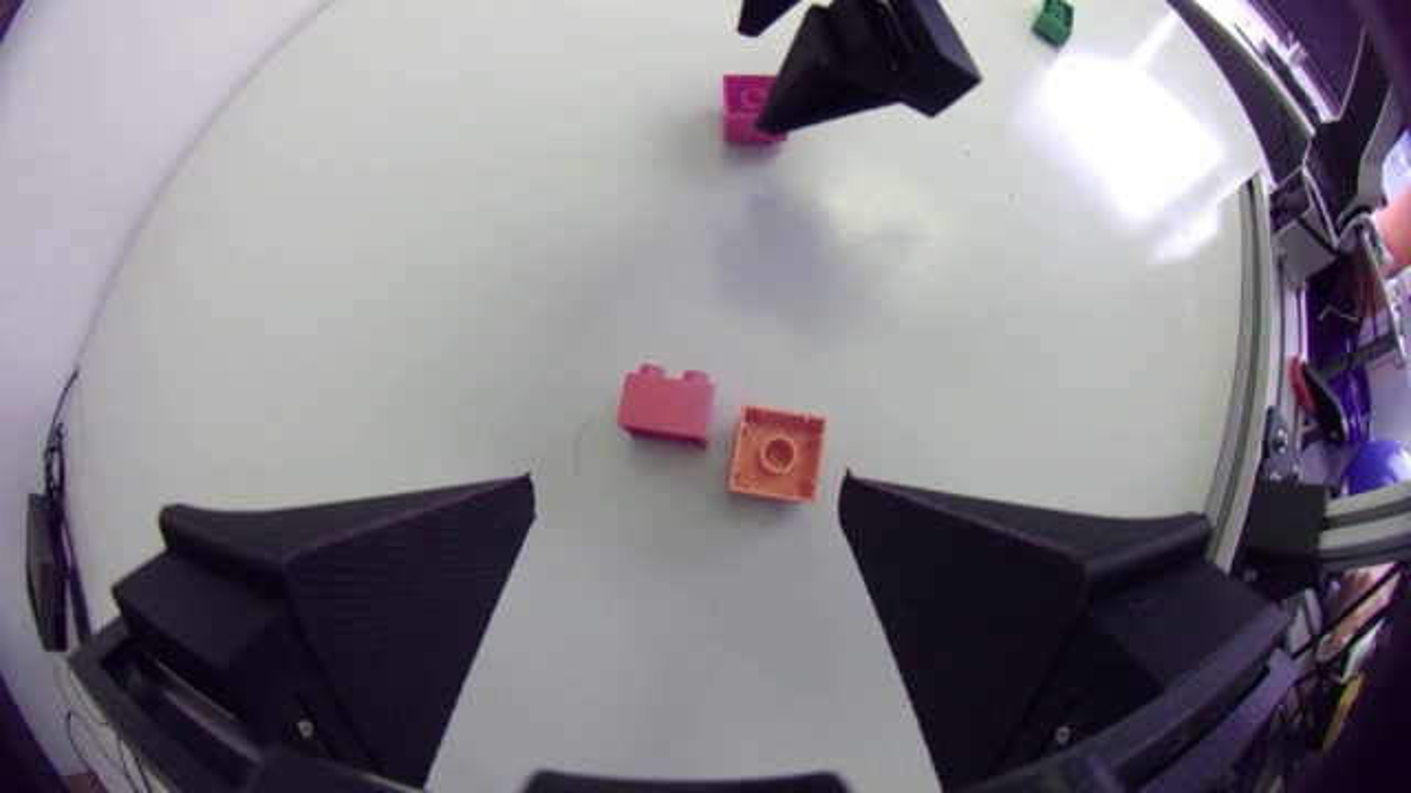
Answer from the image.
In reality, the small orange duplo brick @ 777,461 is 3.3 cm wide.
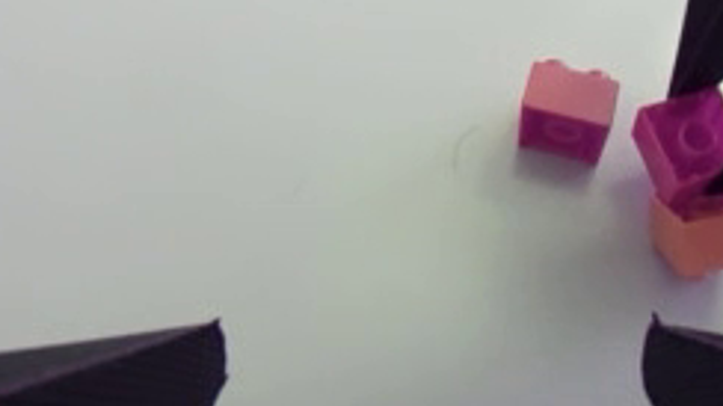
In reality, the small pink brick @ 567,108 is 3.1 cm wide.
